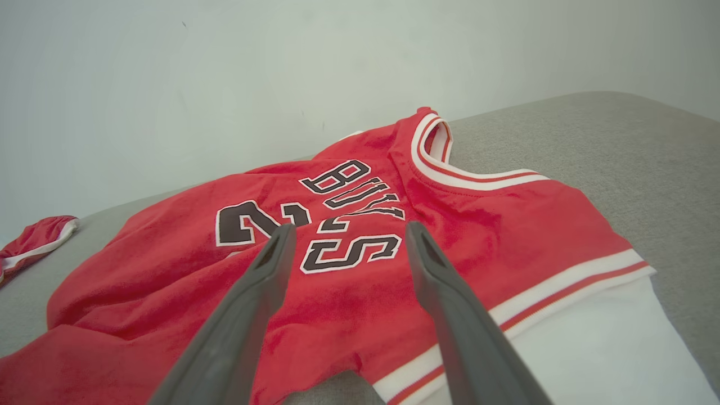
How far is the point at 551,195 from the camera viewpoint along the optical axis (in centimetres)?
17.7

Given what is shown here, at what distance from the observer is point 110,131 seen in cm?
60.1

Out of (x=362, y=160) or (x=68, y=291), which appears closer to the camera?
(x=68, y=291)

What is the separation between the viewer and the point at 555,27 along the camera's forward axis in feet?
1.514

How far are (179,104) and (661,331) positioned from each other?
2.471 feet

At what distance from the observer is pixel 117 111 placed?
57.7 centimetres

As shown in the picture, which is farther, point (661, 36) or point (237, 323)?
point (661, 36)

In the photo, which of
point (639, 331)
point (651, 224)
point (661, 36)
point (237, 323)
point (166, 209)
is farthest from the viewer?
point (661, 36)

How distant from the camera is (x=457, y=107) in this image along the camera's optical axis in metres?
0.543

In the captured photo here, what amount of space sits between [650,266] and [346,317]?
0.177 m

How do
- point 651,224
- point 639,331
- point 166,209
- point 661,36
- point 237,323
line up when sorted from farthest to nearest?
point 661,36 > point 166,209 > point 651,224 > point 639,331 > point 237,323

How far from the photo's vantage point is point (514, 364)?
0.058 metres

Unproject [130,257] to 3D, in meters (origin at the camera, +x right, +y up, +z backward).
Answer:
(-0.190, -0.028, -0.218)

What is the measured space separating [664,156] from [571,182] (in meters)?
0.091

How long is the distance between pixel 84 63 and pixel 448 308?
823mm

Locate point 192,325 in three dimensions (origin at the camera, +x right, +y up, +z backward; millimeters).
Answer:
(-115, -69, -182)

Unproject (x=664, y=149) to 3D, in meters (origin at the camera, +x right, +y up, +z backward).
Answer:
(0.269, 0.066, -0.231)

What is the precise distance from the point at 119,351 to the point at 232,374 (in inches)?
6.85

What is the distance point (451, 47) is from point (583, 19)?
0.226 metres

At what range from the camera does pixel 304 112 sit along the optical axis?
22.21 inches

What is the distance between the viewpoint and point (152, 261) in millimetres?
214

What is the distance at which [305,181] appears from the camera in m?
0.280

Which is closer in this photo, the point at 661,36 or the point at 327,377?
the point at 327,377
